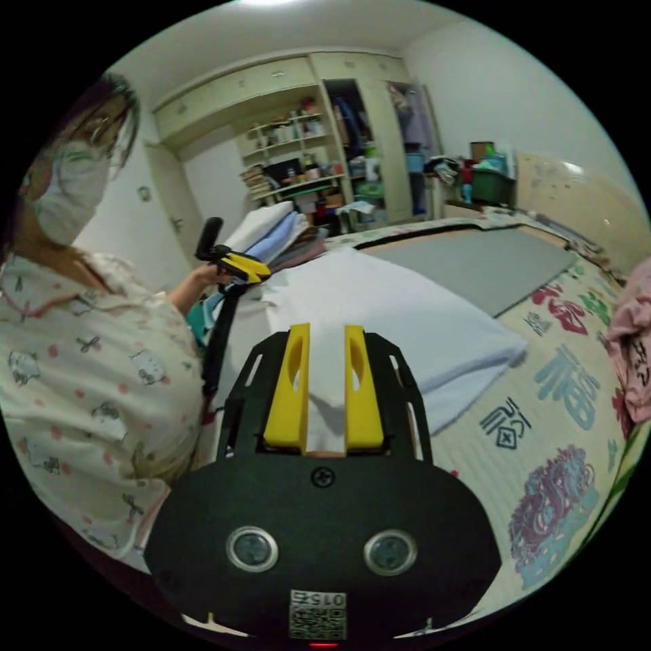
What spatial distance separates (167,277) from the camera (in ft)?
7.619

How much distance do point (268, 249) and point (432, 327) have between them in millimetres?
921

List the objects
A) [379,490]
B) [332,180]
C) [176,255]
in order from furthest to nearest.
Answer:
[332,180] > [176,255] > [379,490]

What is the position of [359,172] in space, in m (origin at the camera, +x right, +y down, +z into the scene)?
(0.660, -3.182, 3.045)

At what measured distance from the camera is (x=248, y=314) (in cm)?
76.3

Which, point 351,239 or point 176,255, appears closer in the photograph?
point 351,239

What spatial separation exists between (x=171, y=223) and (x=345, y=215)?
3338 millimetres

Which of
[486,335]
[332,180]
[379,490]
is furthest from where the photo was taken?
[332,180]

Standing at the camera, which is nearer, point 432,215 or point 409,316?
point 409,316

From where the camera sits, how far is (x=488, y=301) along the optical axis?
1.606ft

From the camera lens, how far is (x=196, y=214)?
10.909 feet

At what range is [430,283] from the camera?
2.046 feet

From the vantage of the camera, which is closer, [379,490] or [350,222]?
[379,490]

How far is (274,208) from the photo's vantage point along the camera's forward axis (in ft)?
3.307

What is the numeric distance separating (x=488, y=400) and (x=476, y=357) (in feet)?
0.366

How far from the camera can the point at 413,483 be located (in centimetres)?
4.2

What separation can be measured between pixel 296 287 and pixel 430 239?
900mm

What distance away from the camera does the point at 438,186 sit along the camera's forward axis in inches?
95.12

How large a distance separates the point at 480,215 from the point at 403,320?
2.308 meters

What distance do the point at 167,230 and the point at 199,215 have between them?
1498mm

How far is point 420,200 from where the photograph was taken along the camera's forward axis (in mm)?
3518

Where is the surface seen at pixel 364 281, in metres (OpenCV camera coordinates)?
(0.146, -0.192, 0.722)

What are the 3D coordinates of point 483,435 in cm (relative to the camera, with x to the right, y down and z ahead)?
(29.7, 19.7, 25.5)
